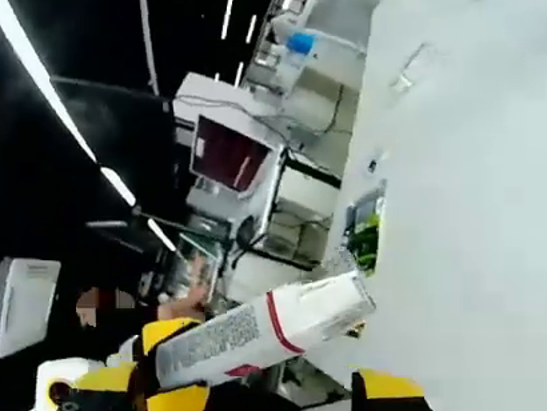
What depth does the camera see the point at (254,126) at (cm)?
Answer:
~443.6cm
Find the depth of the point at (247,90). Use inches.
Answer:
~181.4in
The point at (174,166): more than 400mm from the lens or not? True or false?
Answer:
True
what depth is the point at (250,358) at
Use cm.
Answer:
~10.8cm
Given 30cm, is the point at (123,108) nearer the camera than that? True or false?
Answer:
False
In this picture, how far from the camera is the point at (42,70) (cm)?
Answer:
~131.6cm
